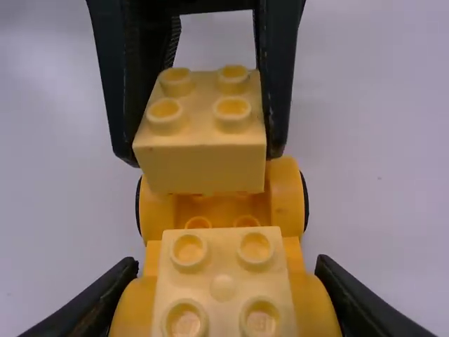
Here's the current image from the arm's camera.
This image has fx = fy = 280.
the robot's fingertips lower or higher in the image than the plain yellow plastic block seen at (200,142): lower
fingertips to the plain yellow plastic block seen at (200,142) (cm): 5.1
